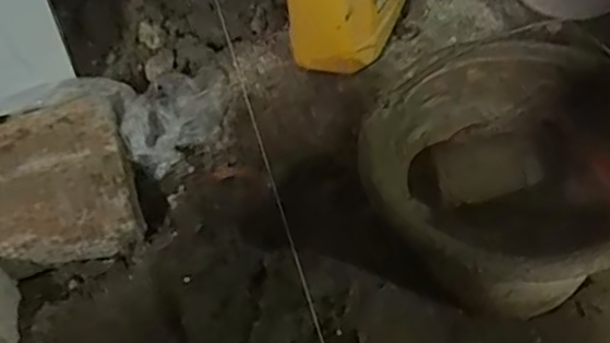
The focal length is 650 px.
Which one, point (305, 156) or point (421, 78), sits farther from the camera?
point (305, 156)

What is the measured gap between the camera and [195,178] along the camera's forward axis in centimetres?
76.7

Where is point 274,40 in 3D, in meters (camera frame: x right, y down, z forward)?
(-0.040, -0.173, 0.869)

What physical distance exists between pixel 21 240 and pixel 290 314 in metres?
0.304

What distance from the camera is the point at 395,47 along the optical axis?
843mm

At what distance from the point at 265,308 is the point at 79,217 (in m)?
0.241

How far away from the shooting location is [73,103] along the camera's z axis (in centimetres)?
82.5

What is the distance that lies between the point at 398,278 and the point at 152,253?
0.856 ft

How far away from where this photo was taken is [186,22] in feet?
3.207

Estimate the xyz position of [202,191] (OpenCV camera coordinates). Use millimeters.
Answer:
(-110, 22, 715)

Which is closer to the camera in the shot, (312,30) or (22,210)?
(22,210)

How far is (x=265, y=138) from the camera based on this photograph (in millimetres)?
780

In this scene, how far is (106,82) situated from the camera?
0.878 meters

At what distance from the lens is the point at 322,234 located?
68.2cm

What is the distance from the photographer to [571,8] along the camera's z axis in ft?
2.677

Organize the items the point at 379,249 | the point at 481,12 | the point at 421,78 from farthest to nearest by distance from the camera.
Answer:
the point at 481,12
the point at 379,249
the point at 421,78

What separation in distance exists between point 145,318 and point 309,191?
215mm

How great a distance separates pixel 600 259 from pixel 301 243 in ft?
1.031

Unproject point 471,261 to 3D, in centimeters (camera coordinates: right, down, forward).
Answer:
(12.2, 6.6, 47.3)

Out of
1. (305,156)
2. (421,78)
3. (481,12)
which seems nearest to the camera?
(421,78)

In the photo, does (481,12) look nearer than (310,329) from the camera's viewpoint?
No

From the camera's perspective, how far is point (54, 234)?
27.96 inches

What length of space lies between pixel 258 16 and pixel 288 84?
15.1cm
